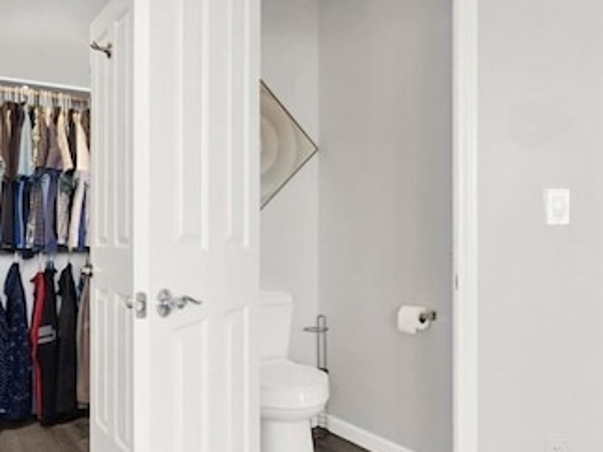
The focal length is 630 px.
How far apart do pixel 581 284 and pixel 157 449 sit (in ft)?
4.45

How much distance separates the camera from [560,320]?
1994 mm

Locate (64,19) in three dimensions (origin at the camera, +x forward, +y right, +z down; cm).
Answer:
(428, -143, -128)

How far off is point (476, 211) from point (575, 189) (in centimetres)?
34

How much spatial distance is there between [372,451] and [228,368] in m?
1.43

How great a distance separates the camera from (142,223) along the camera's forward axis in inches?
61.6

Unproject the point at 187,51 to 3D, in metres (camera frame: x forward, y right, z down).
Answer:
(1.78, -0.29, -0.47)

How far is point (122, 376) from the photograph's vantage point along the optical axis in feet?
8.86

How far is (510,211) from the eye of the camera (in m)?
2.06

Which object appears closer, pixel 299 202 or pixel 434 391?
pixel 434 391

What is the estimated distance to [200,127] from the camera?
1.87m

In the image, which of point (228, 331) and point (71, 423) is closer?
point (228, 331)

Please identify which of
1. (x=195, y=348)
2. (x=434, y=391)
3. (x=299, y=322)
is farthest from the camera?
(x=299, y=322)

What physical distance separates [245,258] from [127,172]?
74 centimetres

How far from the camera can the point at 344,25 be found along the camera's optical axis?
3416mm

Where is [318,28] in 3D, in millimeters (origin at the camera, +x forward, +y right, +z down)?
(3648, 110, -1123)

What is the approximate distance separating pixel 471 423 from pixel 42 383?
273 centimetres

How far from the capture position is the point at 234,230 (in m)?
2.09

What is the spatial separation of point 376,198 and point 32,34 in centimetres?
244

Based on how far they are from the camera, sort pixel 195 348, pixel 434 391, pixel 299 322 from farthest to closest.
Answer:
pixel 299 322, pixel 434 391, pixel 195 348

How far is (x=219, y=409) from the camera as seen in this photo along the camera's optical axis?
1.95m

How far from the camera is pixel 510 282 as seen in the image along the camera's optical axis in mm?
2058

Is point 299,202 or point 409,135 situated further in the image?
point 299,202
